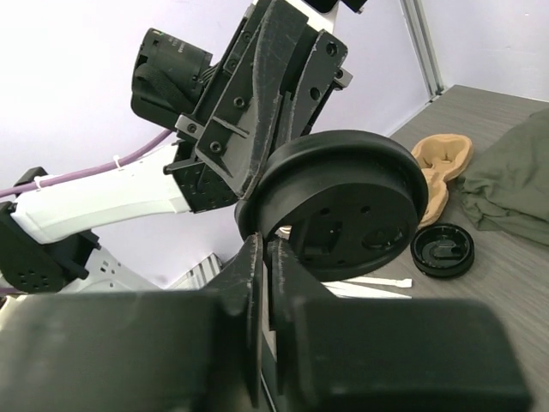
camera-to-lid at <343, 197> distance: 12.9 cm.
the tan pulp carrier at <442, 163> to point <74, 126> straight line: 71.1 cm.
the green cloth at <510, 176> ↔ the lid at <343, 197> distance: 54.2 cm.
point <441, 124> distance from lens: 75.2 cm.
